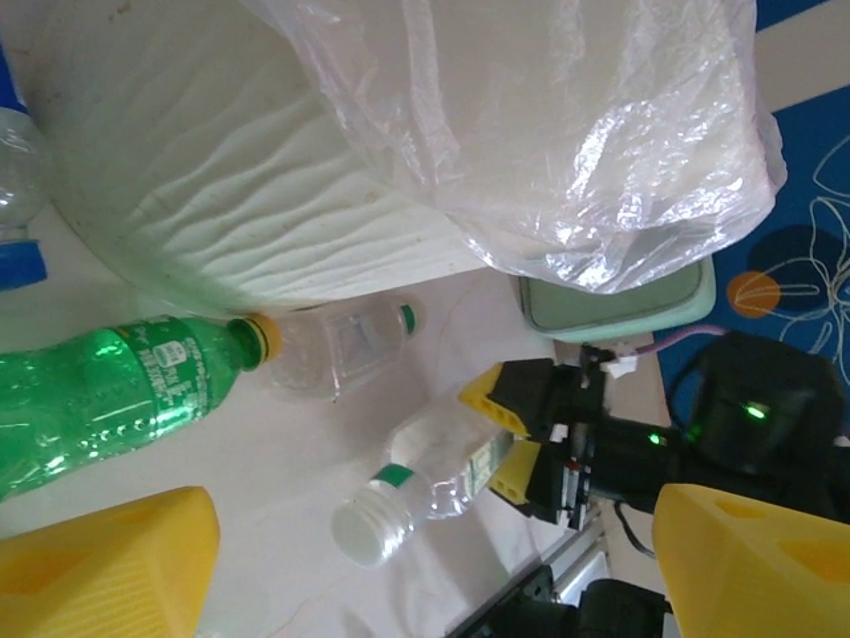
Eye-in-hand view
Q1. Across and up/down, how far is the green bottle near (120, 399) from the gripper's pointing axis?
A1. 13 cm left, 6 cm down.

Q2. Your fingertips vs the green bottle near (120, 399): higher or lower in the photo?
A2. Lower.

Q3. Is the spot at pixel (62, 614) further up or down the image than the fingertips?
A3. Down.

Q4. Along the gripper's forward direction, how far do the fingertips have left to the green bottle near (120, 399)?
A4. 11 cm.

